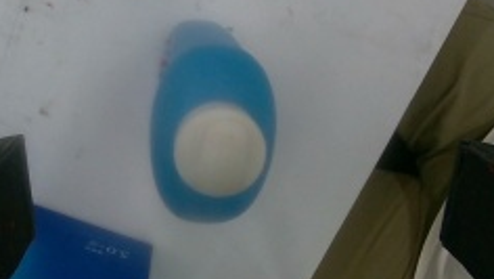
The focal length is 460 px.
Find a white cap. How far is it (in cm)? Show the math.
Pixel: (220, 149)
Edges: (219, 103), (219, 196)
Span in pixels = 196 - 103 = 93 px
Physical span ≈ 3.2 cm
Depth = focal length × physical span / span in pixels = 460 × 3.2 / 93 = 15.8 cm
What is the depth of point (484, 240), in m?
0.082
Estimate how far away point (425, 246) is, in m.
0.482
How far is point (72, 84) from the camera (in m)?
0.338
